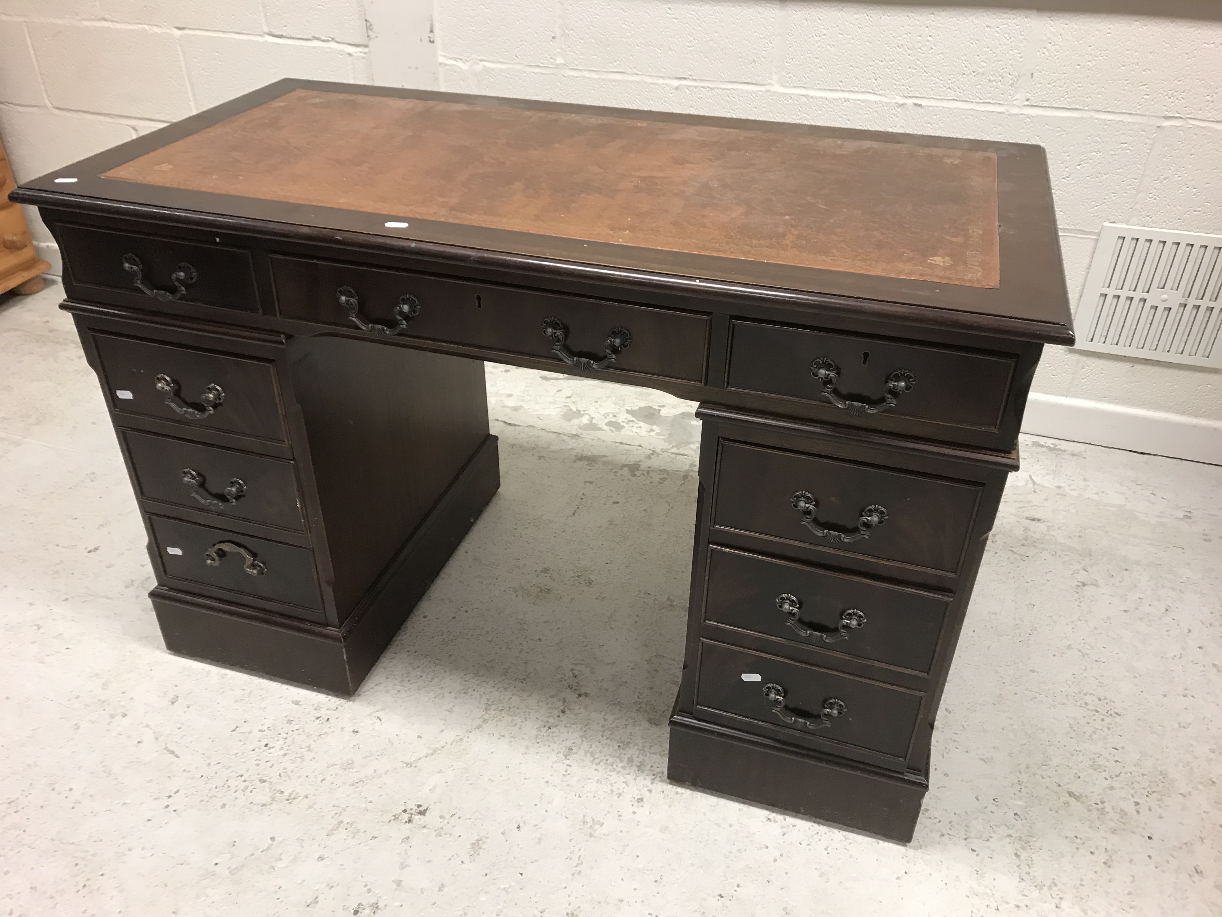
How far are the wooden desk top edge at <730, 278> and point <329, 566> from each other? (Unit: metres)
0.723 m.
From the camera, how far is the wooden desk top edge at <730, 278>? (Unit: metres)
1.312 m.
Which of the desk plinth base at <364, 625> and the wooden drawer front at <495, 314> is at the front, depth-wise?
The wooden drawer front.
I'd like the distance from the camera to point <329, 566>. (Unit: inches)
66.9 in.
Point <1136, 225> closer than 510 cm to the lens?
Yes.
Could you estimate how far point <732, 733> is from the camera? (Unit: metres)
1.612 m.
